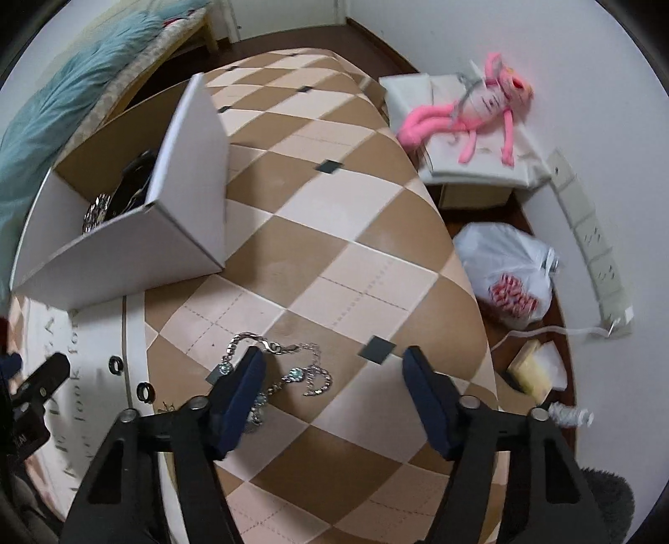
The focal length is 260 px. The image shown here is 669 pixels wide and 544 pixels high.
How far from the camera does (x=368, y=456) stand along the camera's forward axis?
103 mm

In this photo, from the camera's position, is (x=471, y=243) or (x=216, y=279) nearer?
(x=216, y=279)

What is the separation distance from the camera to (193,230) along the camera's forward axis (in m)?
0.104

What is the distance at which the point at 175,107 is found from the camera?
0.125 meters

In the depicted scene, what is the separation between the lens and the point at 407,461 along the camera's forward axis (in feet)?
0.326

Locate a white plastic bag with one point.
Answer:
(506,275)

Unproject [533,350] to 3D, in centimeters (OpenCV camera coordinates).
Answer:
(45.6, 14.9, 44.0)

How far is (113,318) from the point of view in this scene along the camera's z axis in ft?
0.433

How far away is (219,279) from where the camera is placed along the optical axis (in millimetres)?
138

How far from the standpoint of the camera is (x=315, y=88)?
19.5cm

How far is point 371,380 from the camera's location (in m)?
0.115

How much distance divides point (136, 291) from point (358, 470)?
0.553 feet

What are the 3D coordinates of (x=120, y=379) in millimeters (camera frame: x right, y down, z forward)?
(-141, 63, 119)

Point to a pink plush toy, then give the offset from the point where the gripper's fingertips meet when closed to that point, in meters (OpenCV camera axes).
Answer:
(472, 104), offset (0.341, -0.475, 0.318)

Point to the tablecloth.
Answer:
[334,260]

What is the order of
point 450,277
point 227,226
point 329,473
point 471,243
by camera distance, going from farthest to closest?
1. point 471,243
2. point 227,226
3. point 450,277
4. point 329,473

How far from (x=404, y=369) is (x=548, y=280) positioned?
1.553 ft

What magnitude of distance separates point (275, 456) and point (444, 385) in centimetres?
8.8

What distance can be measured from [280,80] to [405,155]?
6.54 inches

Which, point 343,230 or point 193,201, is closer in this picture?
point 193,201

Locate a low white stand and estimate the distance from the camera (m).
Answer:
(480, 167), 0.459 m
